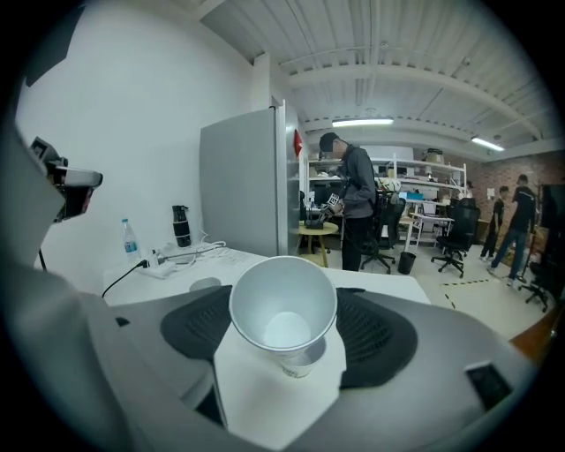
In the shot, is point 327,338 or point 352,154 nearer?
point 327,338

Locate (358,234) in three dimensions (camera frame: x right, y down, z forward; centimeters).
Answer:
(68.9, 9.6, 109.4)

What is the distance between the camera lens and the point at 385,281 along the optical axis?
0.378 m

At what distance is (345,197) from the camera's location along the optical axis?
1039 mm

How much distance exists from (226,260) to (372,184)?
111.8 cm

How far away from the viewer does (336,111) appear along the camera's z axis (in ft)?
7.524

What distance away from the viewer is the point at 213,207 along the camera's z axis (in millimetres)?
760

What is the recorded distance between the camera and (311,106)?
221.9 centimetres

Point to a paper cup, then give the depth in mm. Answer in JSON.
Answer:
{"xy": [282, 311], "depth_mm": 107}

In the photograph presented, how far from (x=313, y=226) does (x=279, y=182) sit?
0.838 m

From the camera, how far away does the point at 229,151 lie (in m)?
0.654

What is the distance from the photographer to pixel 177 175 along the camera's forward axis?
684 millimetres

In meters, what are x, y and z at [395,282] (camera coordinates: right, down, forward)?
(0.393, 0.206, 0.358)

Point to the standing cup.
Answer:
[306, 361]

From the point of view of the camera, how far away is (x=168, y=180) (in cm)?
63.4

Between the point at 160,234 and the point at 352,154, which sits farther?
the point at 352,154

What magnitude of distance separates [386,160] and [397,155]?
3.516ft

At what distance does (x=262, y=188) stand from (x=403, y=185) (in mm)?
3493

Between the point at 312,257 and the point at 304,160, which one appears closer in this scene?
the point at 312,257
